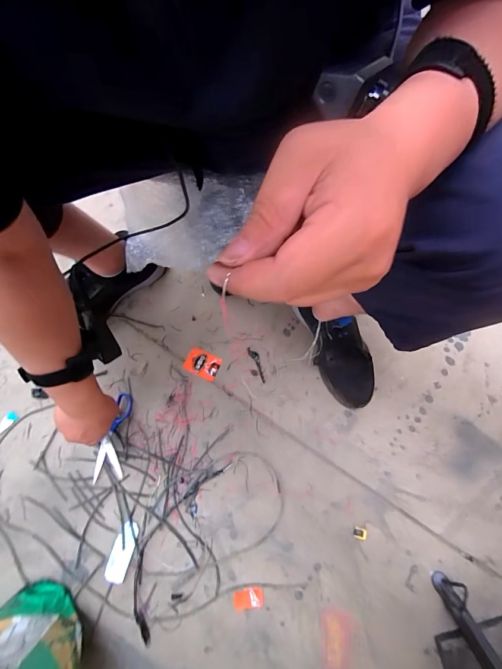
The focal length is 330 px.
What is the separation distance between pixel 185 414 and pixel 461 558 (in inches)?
22.17

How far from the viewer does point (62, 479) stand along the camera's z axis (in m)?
0.635

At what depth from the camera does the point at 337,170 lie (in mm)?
136

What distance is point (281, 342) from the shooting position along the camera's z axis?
700mm

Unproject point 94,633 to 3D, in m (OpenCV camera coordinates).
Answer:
(-0.258, 0.494, 0.555)

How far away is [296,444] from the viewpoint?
63.0 centimetres

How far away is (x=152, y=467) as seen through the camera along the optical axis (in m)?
0.635

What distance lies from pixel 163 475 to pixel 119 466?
0.082 metres

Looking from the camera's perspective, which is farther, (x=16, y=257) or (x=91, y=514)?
(x=91, y=514)

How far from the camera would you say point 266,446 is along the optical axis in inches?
24.90

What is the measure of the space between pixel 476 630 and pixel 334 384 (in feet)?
1.406

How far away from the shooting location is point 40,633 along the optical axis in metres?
0.458

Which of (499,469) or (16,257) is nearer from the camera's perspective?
(16,257)

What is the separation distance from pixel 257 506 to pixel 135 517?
8.70 inches

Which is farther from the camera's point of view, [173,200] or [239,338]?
[239,338]

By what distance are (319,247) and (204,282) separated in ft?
2.060

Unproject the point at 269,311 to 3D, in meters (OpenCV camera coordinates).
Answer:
(0.042, -0.049, 0.721)

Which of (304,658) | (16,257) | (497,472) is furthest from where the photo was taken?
(497,472)

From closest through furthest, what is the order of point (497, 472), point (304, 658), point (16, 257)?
1. point (16, 257)
2. point (304, 658)
3. point (497, 472)

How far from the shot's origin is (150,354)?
695mm

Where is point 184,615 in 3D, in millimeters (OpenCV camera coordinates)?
(-111, 474, 558)

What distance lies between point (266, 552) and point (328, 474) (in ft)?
0.568

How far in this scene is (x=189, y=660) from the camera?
21.11 inches
